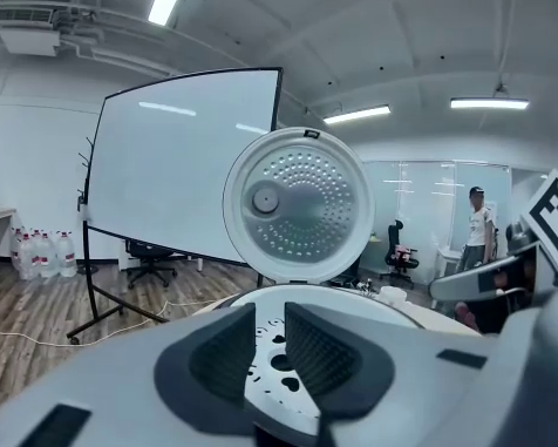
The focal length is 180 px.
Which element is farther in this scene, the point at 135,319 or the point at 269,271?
the point at 135,319

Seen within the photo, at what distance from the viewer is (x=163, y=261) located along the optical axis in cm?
229.9

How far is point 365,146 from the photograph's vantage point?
3.66m

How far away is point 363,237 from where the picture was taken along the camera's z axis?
0.31m

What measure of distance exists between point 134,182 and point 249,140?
24.83 inches

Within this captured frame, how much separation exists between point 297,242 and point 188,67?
11.172ft

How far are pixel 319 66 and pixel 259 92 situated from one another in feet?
10.15

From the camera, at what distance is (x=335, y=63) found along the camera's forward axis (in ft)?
7.95

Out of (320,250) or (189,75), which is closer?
(320,250)

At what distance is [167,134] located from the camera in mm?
688

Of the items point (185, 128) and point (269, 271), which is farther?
point (185, 128)

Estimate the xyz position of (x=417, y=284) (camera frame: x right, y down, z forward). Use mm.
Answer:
(2602, 1149, 2785)

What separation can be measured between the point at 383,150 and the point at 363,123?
84.9 cm

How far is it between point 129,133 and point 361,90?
12.438 feet

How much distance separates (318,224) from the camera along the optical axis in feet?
0.99

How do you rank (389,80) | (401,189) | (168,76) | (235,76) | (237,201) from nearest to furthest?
(237,201)
(235,76)
(168,76)
(389,80)
(401,189)

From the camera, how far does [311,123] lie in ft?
13.30

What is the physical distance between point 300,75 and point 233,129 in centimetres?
339.8

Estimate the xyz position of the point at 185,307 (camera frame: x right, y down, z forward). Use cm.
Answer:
(-88.8, 82.8, 148.8)

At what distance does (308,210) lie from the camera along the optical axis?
299 millimetres

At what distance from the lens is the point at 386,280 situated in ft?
9.68

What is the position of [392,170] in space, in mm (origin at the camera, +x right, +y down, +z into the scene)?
(2377, -1081, 3292)

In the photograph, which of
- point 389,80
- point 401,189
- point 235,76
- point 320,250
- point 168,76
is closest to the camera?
point 320,250
